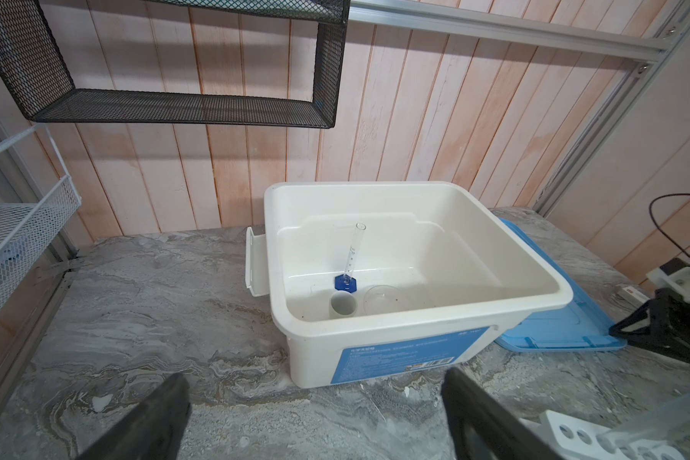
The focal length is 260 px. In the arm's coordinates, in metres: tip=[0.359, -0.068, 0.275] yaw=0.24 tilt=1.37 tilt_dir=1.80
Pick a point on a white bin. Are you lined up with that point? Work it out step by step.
White bin: at (312, 350)
Where the gripper would land if it went straight down: below the image
Offset right in the image ≈ 0.010 m
Offset up in the image ≈ 0.092 m
Image right, in the arm's axes = (cos(yaw), sin(yaw)) = (cos(0.24), sin(0.24)) = (0.971, 0.238)
Image up, in the arm's axes = (-sin(yaw), cos(yaw)) = (-0.238, 0.971)
Move = offset right × image right + offset up × image up = 0.010 × (0.971, 0.238) + 0.092 × (-0.238, 0.971) = (-0.012, 0.092) m
Target = tip + move = (0.359, -0.068) + (-0.012, 0.092) = (0.347, 0.024) m
Length of the move = √((-0.012)² + 0.092²) = 0.093 m
Lined up (within 0.02 m)? 0.093 ≥ 0.02, so no
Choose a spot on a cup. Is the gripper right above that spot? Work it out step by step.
Cup: at (343, 305)
Where the gripper would land if it went straight down: below the image
Offset right in the image ≈ 0.067 m
Offset up in the image ≈ 0.217 m
Image right, in the arm's axes = (cos(yaw), sin(yaw)) = (cos(0.24), sin(0.24)) = (0.971, 0.238)
Image up, in the arm's axes = (-sin(yaw), cos(yaw)) = (-0.238, 0.971)
Move = offset right × image right + offset up × image up = 0.067 × (0.971, 0.238) + 0.217 × (-0.238, 0.971) = (0.013, 0.227) m
Target = tip + move = (0.359, -0.068) + (0.013, 0.227) = (0.372, 0.159) m
Length of the move = √(0.013² + 0.227²) = 0.227 m
Lined up (within 0.02 m)? 0.227 ≥ 0.02, so no
